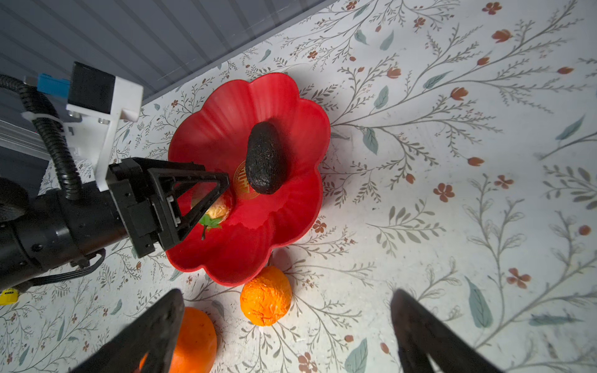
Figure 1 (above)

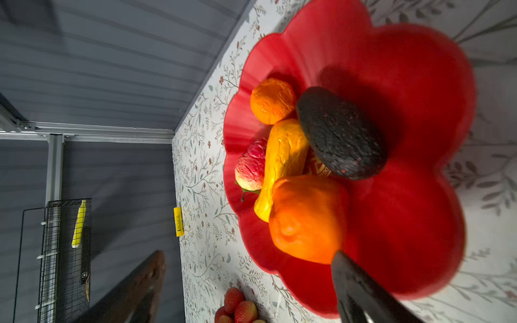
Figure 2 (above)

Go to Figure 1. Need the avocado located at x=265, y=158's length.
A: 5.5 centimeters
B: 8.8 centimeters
B
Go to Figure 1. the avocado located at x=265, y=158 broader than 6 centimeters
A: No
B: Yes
A
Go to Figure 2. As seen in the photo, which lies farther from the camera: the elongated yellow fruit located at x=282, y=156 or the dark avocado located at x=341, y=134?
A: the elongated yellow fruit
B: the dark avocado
A
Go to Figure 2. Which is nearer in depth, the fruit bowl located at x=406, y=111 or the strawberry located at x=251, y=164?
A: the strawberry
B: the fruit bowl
B
